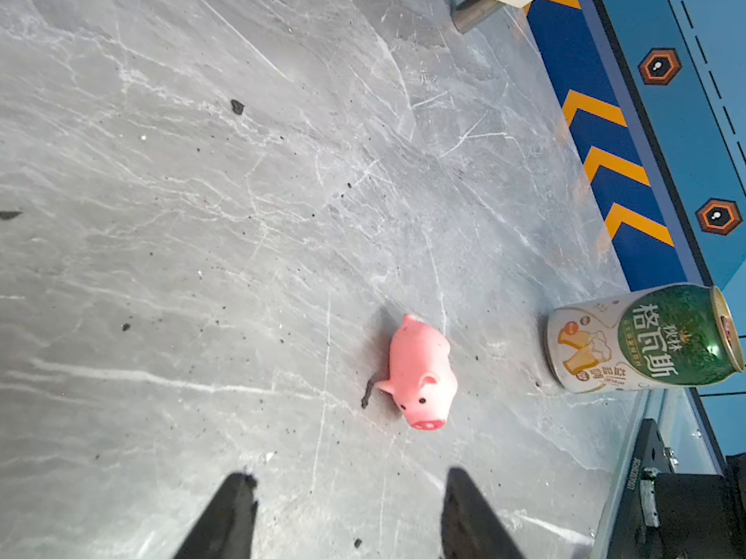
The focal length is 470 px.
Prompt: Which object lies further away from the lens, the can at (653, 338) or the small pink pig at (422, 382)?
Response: the can

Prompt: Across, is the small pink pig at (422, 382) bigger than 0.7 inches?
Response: yes

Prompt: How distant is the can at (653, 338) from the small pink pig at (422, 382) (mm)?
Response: 198 millimeters

